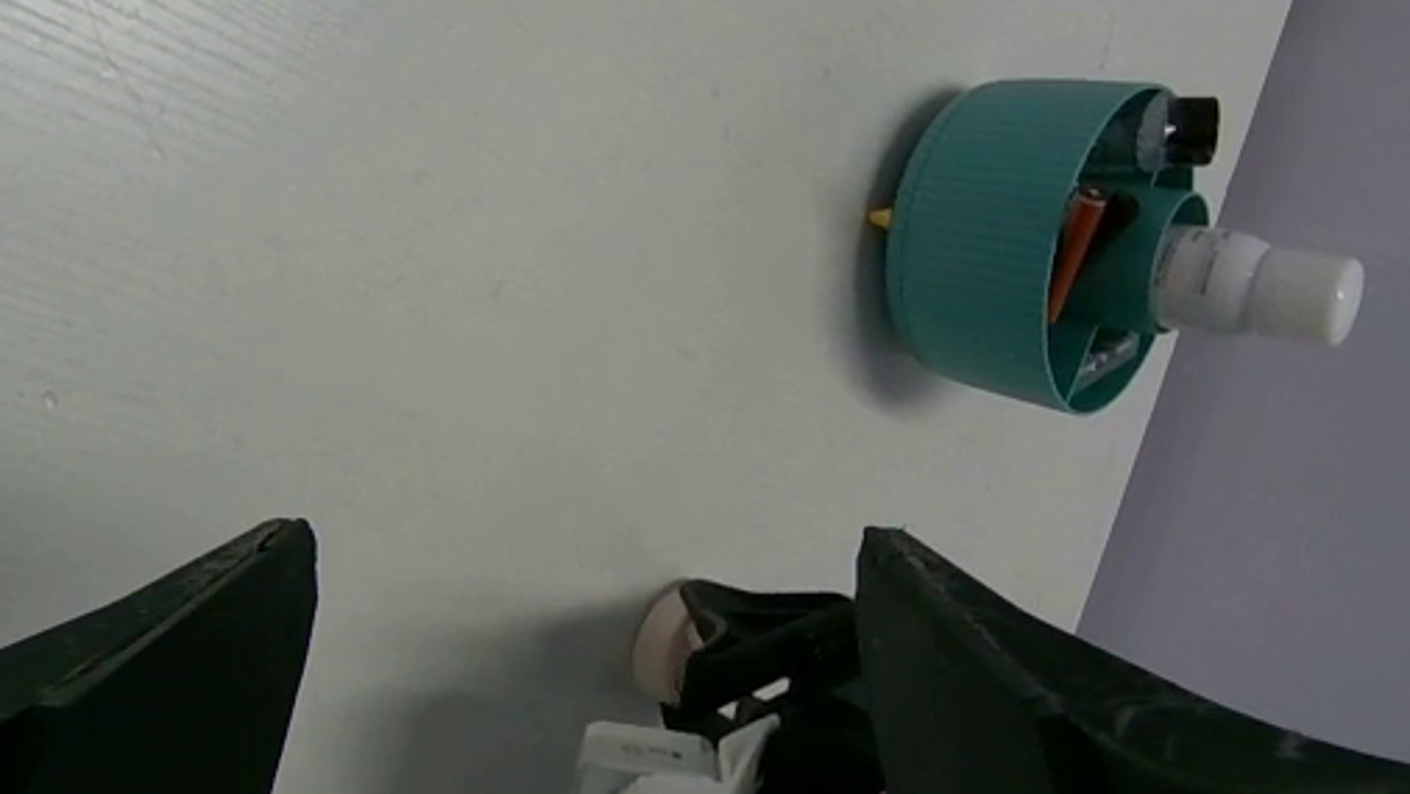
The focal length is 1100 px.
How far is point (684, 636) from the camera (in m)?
0.46
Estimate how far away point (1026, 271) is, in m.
0.45
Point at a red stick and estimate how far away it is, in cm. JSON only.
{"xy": [1077, 240], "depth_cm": 44.1}
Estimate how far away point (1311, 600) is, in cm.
78.9
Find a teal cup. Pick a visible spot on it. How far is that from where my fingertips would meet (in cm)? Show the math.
Where the fingertips would meet: at (580, 546), depth ≈ 14.9 cm
Teal cup: at (976, 246), depth ≈ 46.0 cm
Ahead = object depth − fingertip depth = 46.0 − 14.9 = 31.1 cm
Right of the fingertips ≈ 15.6 cm
Down from the fingertips ≈ -9.1 cm
Total distance = √(ahead² + right² + down²) = √(31.1² + 15.6² + (-9.1)²) = 36.0 cm
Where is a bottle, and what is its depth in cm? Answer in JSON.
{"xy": [1255, 282], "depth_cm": 43.2}
